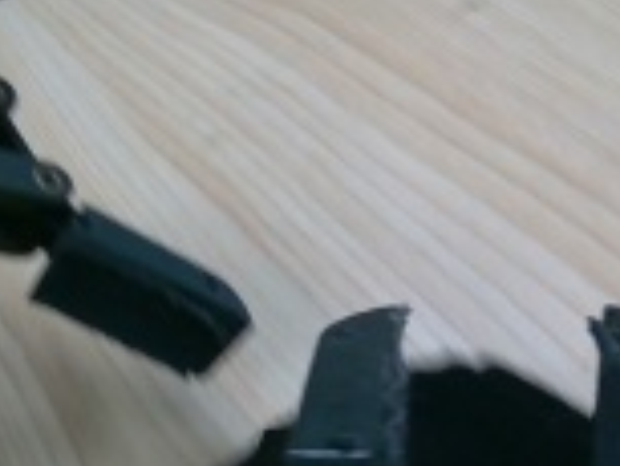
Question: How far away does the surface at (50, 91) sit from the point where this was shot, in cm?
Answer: Approximately 33.7 centimetres

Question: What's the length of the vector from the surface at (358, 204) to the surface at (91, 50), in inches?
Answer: Approximately 6.0 inches

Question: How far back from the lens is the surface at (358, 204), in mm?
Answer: Approximately 250 millimetres

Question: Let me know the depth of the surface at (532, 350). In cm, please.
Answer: Approximately 19.8 centimetres

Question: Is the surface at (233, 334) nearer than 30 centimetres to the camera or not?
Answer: Yes

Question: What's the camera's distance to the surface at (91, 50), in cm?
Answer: Approximately 35.2 centimetres

